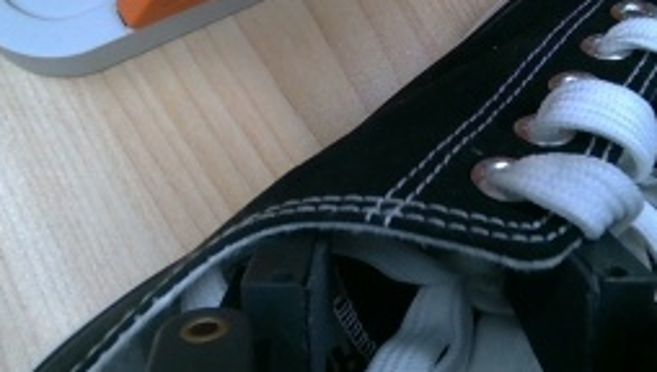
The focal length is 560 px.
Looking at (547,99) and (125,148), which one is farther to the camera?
(125,148)

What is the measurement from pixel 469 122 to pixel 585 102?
1.8cm

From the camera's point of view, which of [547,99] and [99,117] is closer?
[547,99]

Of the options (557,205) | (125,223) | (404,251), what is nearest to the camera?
(557,205)

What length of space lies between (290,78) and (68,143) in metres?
0.058

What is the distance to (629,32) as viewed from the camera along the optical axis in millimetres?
104

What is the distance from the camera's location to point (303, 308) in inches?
2.84

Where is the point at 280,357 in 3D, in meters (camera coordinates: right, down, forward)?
(-0.006, 0.022, 0.073)

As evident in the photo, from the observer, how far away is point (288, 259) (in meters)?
0.078

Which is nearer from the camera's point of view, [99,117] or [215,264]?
[215,264]

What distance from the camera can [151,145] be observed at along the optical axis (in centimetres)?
14.7

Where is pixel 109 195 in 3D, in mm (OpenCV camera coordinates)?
(-54, 2, 144)

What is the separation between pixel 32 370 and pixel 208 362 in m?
0.094

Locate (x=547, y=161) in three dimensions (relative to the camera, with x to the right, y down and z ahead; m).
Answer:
(0.032, -0.004, 0.080)

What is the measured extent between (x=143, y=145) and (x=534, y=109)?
9.9 centimetres

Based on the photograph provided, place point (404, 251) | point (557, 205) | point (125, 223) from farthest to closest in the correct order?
point (125, 223) → point (404, 251) → point (557, 205)

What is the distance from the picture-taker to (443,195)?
80 millimetres

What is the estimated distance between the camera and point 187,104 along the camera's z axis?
0.150 m

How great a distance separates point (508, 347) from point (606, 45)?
56 millimetres

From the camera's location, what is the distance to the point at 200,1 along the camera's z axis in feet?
0.455

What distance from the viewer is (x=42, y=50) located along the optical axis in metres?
0.134

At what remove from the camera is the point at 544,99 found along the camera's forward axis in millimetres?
89

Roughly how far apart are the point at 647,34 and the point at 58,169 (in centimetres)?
13.8
